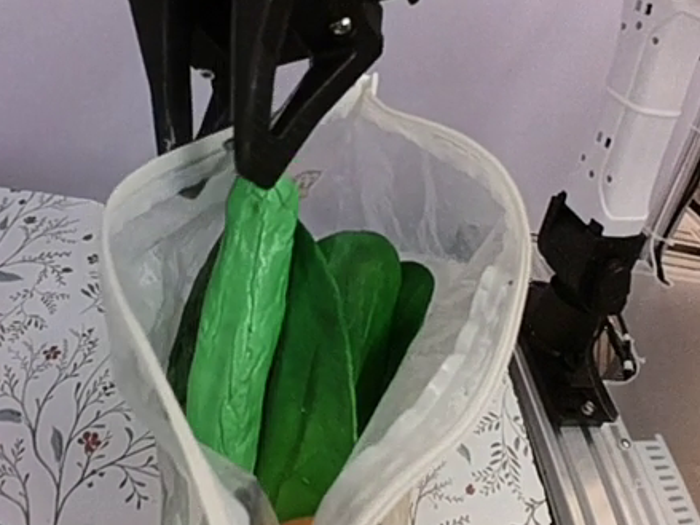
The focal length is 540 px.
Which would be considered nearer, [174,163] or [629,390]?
[174,163]

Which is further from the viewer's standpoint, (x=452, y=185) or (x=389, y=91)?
(x=389, y=91)

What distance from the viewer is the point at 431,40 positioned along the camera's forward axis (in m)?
0.545

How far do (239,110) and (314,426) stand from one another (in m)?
0.108

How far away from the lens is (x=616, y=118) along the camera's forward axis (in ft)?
1.196

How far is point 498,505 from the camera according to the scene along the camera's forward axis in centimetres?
34.9

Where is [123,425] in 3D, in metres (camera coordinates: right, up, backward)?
(-0.152, -0.113, -0.337)

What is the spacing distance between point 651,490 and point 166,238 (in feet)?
1.377

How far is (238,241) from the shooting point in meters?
0.177

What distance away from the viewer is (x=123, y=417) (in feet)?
1.124

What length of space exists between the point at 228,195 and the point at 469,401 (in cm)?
10.9

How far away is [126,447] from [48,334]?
0.129m

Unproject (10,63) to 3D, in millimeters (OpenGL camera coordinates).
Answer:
(-390, 229, -512)

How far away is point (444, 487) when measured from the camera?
354 millimetres

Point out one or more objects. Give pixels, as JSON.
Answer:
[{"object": "zipper", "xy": [512, 248]}]

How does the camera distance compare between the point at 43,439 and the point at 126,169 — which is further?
the point at 126,169

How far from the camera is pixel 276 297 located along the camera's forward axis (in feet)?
0.592

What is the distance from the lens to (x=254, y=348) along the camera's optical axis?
0.176m
